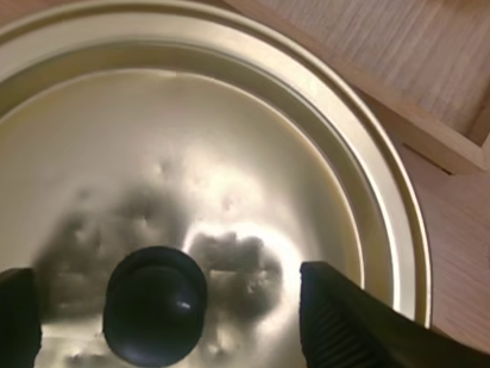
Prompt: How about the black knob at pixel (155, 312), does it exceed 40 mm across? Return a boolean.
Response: False

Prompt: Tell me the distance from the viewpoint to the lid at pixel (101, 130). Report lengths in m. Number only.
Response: 0.133

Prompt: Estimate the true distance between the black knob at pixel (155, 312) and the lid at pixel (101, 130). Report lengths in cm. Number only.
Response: 5.3

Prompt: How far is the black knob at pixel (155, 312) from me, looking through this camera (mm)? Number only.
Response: 117

